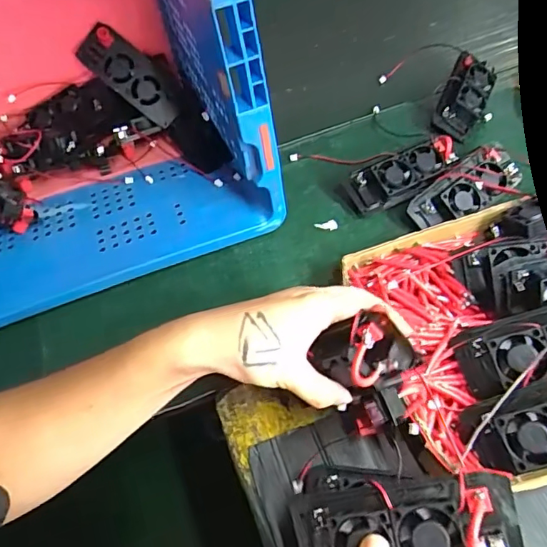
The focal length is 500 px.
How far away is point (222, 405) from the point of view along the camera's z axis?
18.24 inches

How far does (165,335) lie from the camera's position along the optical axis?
35.4cm

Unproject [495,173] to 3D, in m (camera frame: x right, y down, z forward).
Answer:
(0.238, -0.107, 0.539)

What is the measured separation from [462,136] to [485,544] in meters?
0.47

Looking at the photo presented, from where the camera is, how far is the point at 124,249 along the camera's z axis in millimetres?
563

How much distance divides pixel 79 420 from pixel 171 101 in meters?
0.43

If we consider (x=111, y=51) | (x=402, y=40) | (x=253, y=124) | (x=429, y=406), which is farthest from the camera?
(x=402, y=40)

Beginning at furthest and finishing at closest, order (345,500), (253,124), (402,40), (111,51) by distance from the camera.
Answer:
(402,40), (111,51), (253,124), (345,500)

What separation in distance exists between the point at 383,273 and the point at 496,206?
144 millimetres

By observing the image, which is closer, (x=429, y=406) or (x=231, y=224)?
(x=429, y=406)

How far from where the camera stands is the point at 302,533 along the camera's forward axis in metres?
0.39

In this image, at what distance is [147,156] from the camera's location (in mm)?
647

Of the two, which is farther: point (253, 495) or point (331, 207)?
point (331, 207)

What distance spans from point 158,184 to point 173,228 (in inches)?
3.30

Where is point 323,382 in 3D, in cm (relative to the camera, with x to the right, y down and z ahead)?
(3.6, 7.8, 36.1)

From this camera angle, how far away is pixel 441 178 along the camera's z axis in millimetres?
550

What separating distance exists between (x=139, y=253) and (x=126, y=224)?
5.3 centimetres

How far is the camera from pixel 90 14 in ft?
2.02

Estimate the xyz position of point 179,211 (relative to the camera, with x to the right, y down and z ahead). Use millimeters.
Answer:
(-110, -73, 587)

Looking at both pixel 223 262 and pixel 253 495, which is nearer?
pixel 253 495

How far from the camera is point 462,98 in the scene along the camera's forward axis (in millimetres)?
616

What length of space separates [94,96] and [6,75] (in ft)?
0.34

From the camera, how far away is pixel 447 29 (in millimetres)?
780
